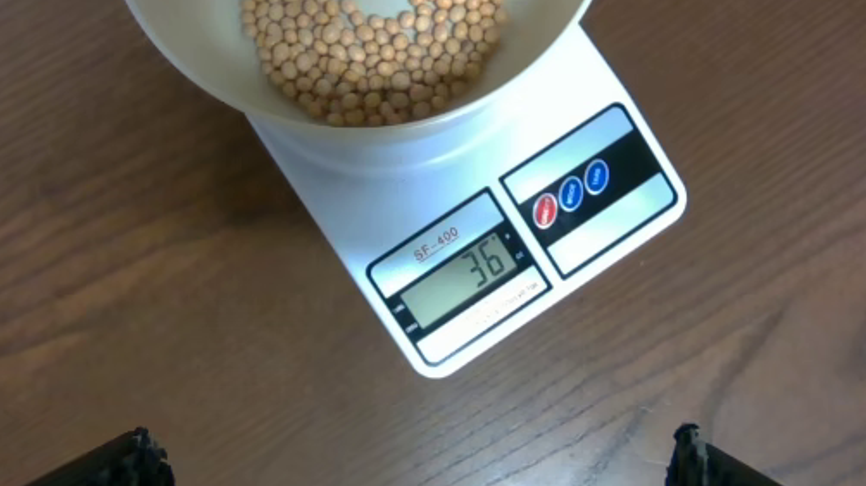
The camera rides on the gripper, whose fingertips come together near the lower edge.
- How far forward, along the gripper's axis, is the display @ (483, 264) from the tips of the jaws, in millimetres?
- The display @ (483, 264): 159 mm.
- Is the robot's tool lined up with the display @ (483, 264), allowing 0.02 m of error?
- no
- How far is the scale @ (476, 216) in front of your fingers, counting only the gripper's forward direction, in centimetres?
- Estimated 16.8 cm.
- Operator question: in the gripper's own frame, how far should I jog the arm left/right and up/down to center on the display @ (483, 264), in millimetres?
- Shift 29 mm to the right and 35 mm down.
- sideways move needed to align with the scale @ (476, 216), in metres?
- 0.025 m to the right, approximately.
